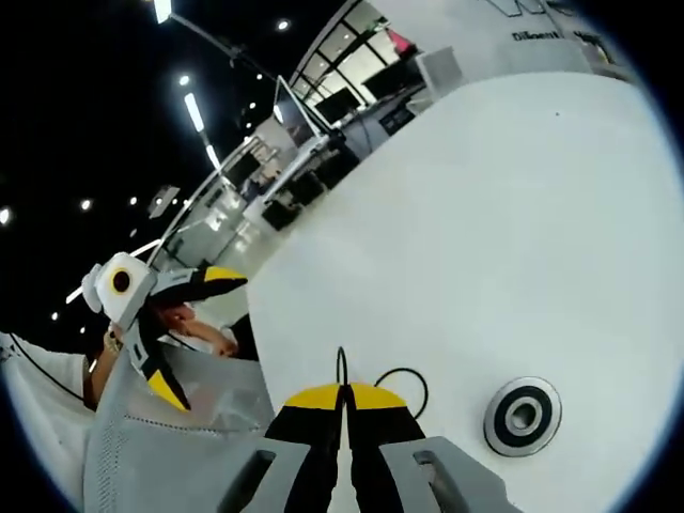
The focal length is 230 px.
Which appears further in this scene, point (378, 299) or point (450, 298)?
point (378, 299)

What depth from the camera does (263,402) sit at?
0.23 metres

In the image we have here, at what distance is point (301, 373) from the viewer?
20.9cm

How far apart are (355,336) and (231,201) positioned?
548.6cm

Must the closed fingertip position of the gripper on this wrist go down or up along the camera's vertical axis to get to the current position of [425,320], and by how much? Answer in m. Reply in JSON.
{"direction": "up", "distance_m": 0.025}

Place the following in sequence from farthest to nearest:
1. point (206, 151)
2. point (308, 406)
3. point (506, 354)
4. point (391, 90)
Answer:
point (206, 151) → point (391, 90) → point (506, 354) → point (308, 406)

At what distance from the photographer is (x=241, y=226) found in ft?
16.21

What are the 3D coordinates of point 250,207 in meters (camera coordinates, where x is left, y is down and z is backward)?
(1.611, -1.102, -3.517)

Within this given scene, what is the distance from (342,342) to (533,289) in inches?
6.62

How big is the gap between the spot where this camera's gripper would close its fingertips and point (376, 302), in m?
0.09

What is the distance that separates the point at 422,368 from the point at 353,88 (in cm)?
428.6

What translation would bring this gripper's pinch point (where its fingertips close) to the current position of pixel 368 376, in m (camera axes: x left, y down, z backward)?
(-0.014, 0.020, -0.037)

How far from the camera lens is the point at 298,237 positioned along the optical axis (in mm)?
482

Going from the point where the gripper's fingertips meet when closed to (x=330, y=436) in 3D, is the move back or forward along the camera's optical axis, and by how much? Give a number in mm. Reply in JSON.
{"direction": "back", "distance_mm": 67}

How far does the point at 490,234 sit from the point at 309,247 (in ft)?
1.00

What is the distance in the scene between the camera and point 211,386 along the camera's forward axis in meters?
0.20

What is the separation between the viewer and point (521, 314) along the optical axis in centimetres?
11.3

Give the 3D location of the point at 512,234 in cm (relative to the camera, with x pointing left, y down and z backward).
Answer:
(-14.2, -3.2, -15.1)

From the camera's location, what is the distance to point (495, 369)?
0.345 feet

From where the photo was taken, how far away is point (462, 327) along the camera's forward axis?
0.456ft

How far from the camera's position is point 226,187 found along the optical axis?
14.762ft

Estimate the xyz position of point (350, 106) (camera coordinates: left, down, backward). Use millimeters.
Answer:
(-61, -1975, -2159)

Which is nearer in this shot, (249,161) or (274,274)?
(274,274)

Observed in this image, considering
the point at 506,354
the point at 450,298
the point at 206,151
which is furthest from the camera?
the point at 206,151

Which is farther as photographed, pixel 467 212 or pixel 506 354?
pixel 467 212

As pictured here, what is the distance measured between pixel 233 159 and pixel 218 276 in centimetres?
552.5

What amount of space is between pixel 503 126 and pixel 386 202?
265mm
